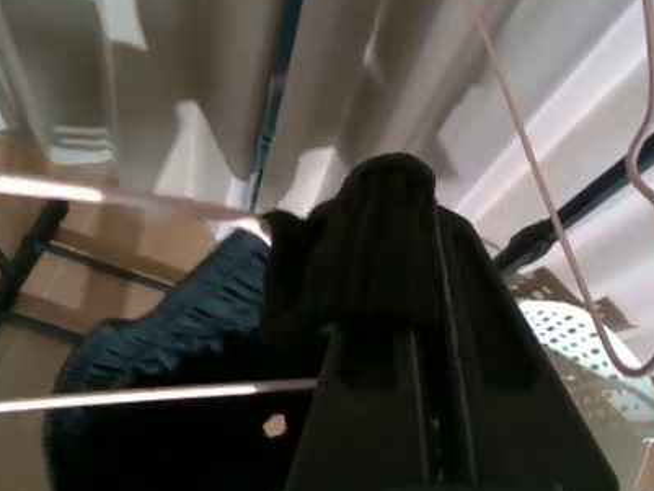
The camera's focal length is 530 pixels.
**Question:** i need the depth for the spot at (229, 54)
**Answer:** 0.790 m.

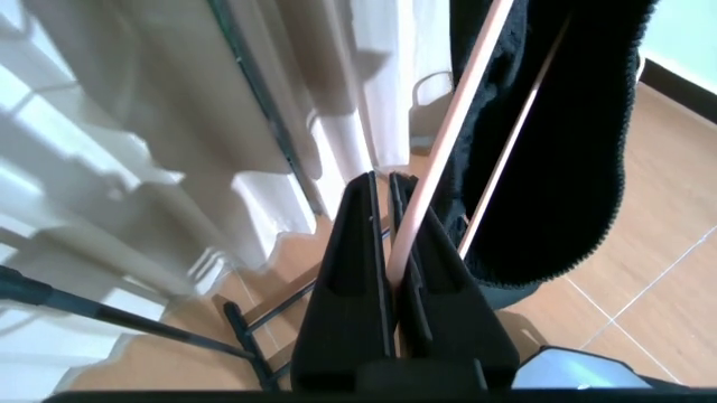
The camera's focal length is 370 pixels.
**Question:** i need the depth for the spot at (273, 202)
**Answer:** 1.086 m.

